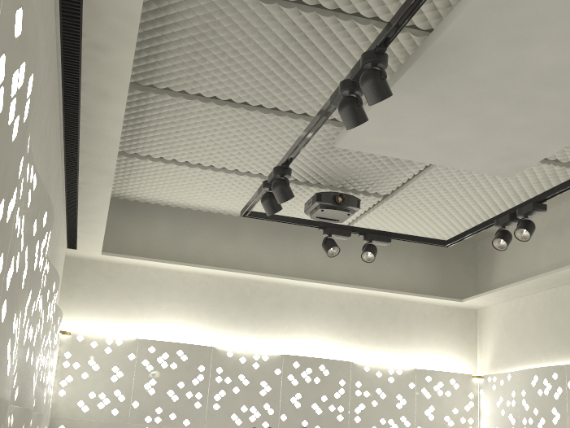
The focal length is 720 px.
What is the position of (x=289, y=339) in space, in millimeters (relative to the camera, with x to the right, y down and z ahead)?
(34, 1069, 6106)

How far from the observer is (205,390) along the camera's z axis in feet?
18.6

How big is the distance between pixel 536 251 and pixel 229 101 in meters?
3.01

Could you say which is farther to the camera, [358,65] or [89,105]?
[89,105]

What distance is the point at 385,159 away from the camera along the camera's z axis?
4.66 metres

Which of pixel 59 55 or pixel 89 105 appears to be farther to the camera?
pixel 89 105

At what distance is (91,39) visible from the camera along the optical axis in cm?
254

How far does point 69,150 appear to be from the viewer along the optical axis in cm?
357

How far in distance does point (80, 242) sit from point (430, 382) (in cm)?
316

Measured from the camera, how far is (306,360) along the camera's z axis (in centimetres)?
593

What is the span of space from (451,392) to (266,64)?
379 cm

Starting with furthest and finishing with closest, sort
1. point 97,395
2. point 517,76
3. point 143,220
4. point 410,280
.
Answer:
point 410,280
point 143,220
point 97,395
point 517,76

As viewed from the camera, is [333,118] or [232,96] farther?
[333,118]

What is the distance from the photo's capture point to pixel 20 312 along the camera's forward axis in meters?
1.97

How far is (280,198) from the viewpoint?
366 centimetres

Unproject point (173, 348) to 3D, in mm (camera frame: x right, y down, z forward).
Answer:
(-884, 1067, 5657)

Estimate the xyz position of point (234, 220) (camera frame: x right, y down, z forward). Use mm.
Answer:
(-440, 61, 6269)

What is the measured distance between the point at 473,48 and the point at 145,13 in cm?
144

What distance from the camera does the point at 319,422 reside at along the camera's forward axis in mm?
5852

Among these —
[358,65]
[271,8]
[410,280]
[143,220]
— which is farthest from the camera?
[410,280]

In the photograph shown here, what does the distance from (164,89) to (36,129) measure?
171 cm

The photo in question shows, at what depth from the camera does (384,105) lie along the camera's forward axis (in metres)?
3.17

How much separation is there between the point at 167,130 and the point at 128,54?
180 cm
